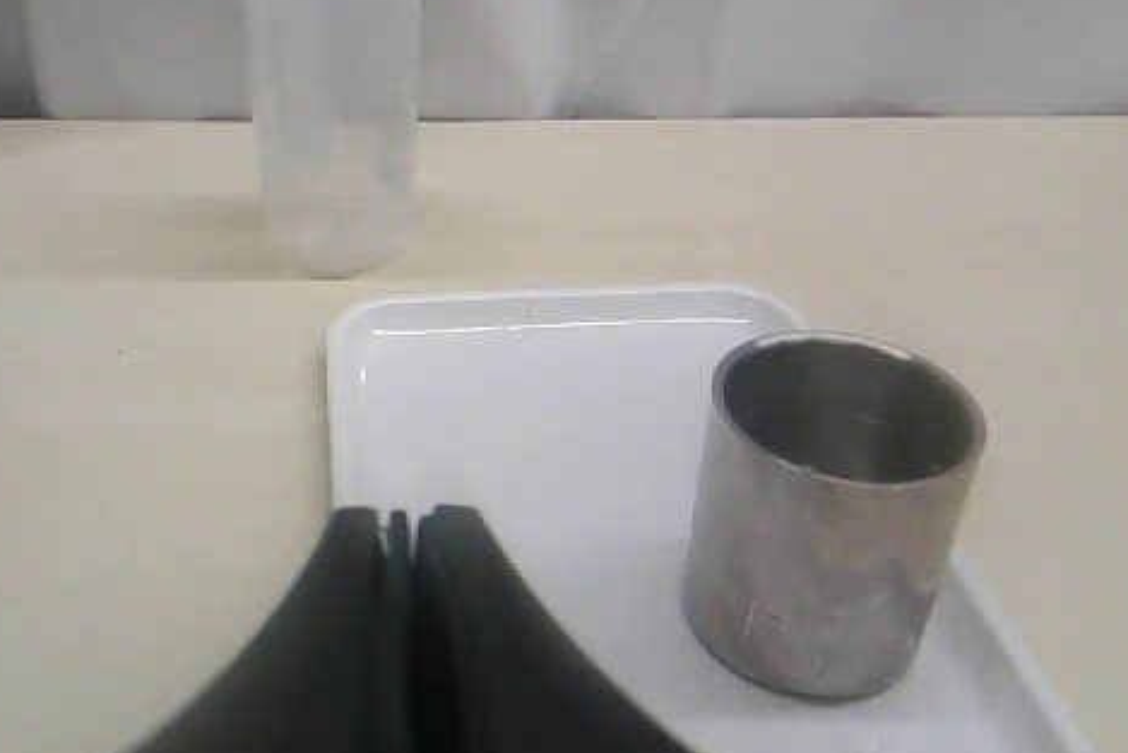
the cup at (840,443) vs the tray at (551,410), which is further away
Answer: tray
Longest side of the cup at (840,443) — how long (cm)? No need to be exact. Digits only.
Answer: 10
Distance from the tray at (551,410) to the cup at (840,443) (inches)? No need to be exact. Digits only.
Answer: 5
